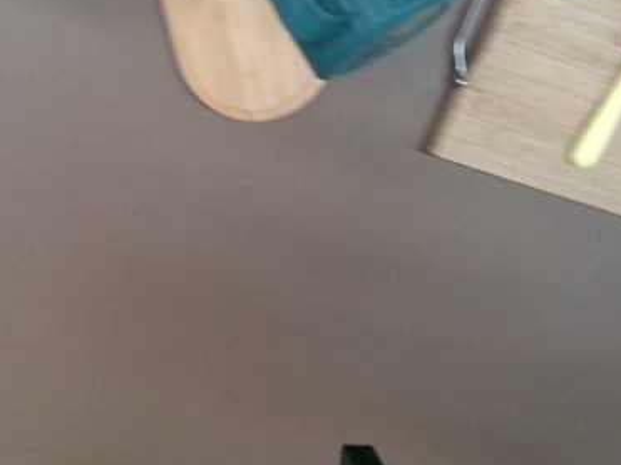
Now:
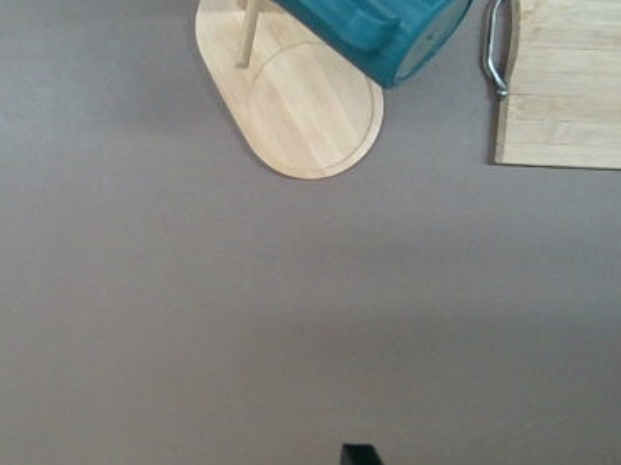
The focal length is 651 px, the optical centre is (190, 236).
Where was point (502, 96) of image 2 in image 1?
[459, 85]
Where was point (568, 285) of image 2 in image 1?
[456, 288]
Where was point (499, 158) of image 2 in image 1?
[434, 149]
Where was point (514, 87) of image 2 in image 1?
[474, 80]
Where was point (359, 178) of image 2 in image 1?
[286, 129]
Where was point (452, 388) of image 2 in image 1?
[316, 357]
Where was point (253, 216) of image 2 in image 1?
[164, 140]
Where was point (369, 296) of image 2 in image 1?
[261, 252]
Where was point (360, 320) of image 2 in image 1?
[246, 272]
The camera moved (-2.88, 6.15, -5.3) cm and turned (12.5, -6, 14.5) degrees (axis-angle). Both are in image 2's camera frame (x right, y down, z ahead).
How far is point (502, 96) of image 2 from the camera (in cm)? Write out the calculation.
Same point in image 1: (459, 85)
Lens distortion: small
Without the rotation = (459, 85) rotated by (-12.5, 6, -14.5) degrees = (500, 154)
Parallax in y = 154 − 96 = 58 px
Pixels from centre = 154 − 236 = -82 px
Depth = (focal length × move down − pixels from centre × move ahead) / parallax = (651 × 6.15 − (-82) × (-5.3)) / 58 = (4003.65 − 434.6) / 58 = 3569.05 / 58 = 61.5 cm
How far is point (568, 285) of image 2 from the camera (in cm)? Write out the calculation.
Same point in image 1: (456, 288)
Lens distortion: small
Without the rotation = (456, 288) rotated by (-12.5, 6, -14.5) degrees = (573, 356)
Parallax in y = 356 − 285 = 71 px
Pixels from centre = 356 − 236 = 120 px
Depth = (focal length × move down − pixels from centre × move ahead) / parallax = (651 × 6.15 − 120 × (-5.3)) / 71 = (4003.65 − (-636)) / 71 = 4639.65 / 71 = 65.3 cm
